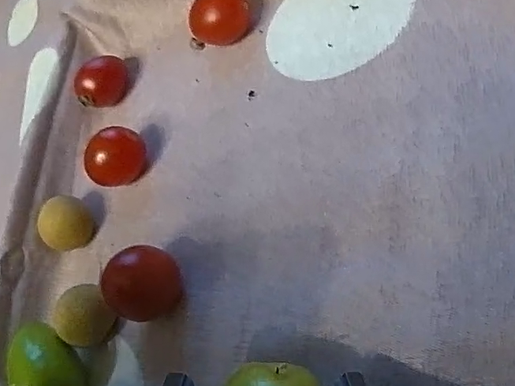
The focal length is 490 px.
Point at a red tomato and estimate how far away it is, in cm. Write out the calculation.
Position in the image: (140, 284)
Opposite edges: (105, 299), (178, 267)
Span in pixels = √((178 − 105)² + (299 − 267)²) = 80 px
True span ≈ 2.8 cm
Distance = focal length × true span / span in pixels = 490 × 2.8 / 80 = 17.1 cm
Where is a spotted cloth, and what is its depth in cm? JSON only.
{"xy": [473, 170], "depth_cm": 12.6}
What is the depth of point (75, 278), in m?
0.214
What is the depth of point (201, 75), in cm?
21.2
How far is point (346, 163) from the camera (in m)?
0.155
